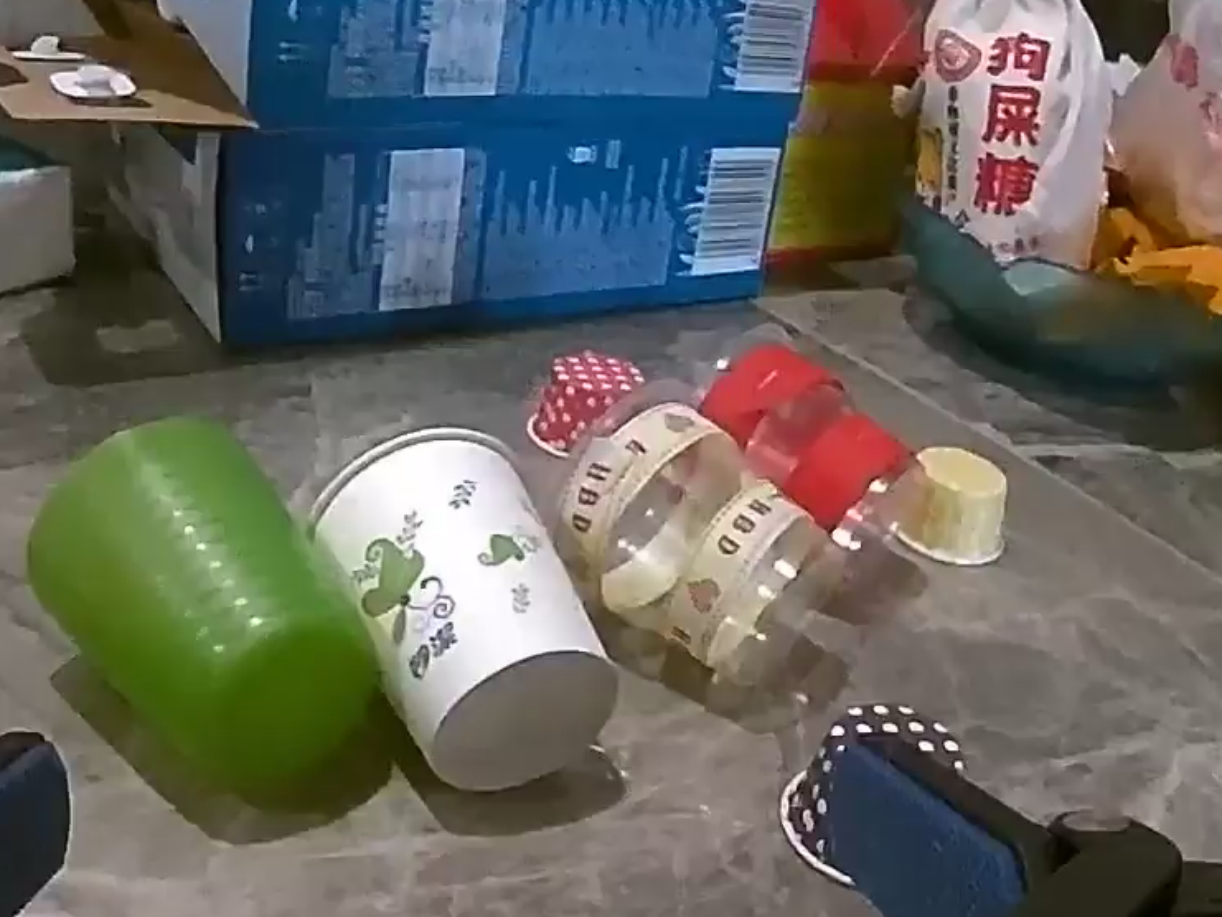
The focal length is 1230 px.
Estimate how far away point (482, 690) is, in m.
0.283
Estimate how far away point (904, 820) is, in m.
0.119
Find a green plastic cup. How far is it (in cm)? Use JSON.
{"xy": [202, 596], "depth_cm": 28.6}
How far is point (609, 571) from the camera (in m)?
0.336
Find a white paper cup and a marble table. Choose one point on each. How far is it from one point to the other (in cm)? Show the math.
White paper cup: pixel (474, 596), depth ≈ 29.5 cm
Marble table: pixel (1188, 663), depth ≈ 37.8 cm
Gap across the image ≈ 26.1 cm
Depth gap = 37.8 − 29.5 = 8.3 cm
Distance = √(gap across the image² + depth gap²) = √(26.1² + 8.3²) = 27.4 cm
